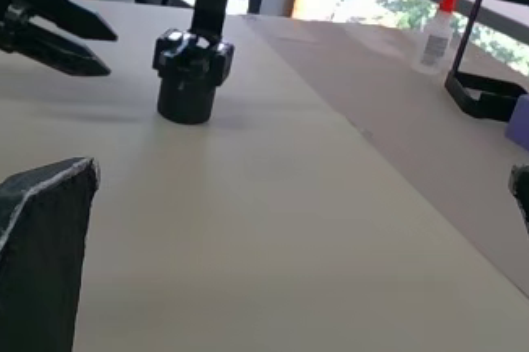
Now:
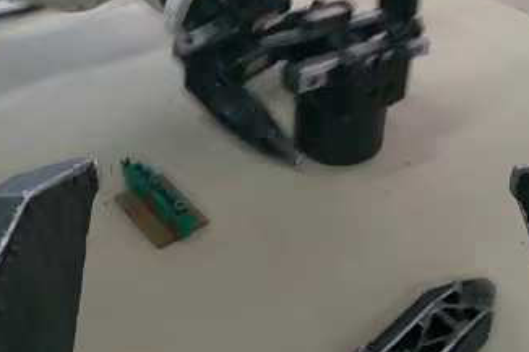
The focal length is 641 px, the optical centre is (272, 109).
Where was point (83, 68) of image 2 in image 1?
hidden
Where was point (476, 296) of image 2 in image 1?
out of view
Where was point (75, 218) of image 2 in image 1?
on the gripper
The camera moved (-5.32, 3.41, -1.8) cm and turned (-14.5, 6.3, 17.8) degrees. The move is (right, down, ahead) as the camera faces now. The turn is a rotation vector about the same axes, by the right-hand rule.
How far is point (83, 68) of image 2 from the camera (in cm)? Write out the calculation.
Same point in image 1: hidden, so can't triangulate
Depth by eye ~ 39.6 cm
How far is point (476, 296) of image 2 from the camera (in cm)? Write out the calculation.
Same point in image 1: out of view, so can't triangulate
Depth by eye ~ 24.3 cm
